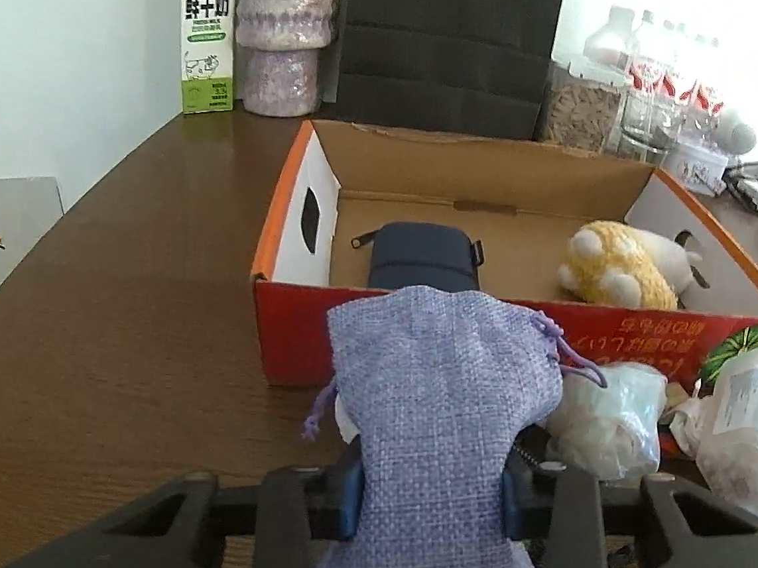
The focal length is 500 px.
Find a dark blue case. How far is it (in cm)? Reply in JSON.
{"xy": [419, 258], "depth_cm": 31.4}
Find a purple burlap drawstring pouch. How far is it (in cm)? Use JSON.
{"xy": [436, 411], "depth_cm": 13.1}
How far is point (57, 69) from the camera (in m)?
0.588
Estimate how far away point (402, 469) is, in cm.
12.0
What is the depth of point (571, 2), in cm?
58.1
